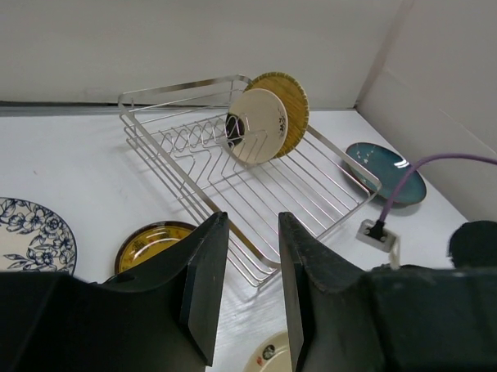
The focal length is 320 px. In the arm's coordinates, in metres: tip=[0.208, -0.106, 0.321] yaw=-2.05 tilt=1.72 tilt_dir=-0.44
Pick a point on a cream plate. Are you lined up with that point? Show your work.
Cream plate: at (272, 357)
Spot straight below the gripper: below the image
Error right in the image ≈ 0.099 m
Error up in the image ≈ 0.040 m
Image right, in the arm's axes = (cos(yaw), sin(yaw)) = (cos(-2.05), sin(-2.05)) = (-0.461, -0.887)
Image up, in the arm's axes = (-sin(yaw), cos(yaw)) = (0.887, -0.461)
Move = error right × image right + error up × image up = 0.099 × (-0.461, -0.887) + 0.040 × (0.887, -0.461) = (-0.010, -0.106) m
New position = tip + move = (0.208, -0.106) + (-0.010, -0.106) = (0.198, -0.212) m
Length of the move = √((-0.010)² + (-0.106)²) = 0.106 m
Lined up (within 0.02 m)? 0.106 ≥ 0.02, so no
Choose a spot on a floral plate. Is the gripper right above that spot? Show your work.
Floral plate: at (37, 239)
Spot straight below the gripper: below the image
Error right in the image ≈ -0.219 m
Error up in the image ≈ 0.166 m
Image right, in the arm's axes = (cos(yaw), sin(yaw)) = (cos(-2.05), sin(-2.05)) = (-0.461, -0.887)
Image up, in the arm's axes = (-sin(yaw), cos(yaw)) = (0.887, -0.461)
Move = error right × image right + error up × image up = -0.219 × (-0.461, -0.887) + 0.166 × (0.887, -0.461) = (0.248, 0.118) m
New position = tip + move = (0.208, -0.106) + (0.248, 0.118) = (0.456, 0.012) m
Length of the move = √(0.248² + 0.118²) = 0.275 m
Lined up (within 0.02 m)? 0.275 ≥ 0.02, so no
